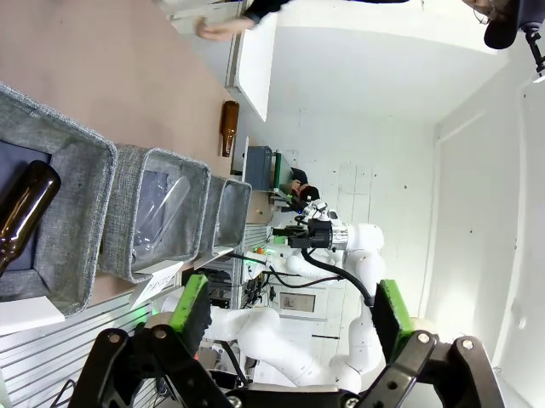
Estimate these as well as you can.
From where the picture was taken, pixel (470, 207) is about 255cm away.
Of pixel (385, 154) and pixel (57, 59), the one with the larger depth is pixel (385, 154).
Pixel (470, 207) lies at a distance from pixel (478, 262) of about 56cm.
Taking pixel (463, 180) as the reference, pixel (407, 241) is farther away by 94cm.
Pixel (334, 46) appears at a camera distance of 221cm.
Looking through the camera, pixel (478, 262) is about 228cm away.
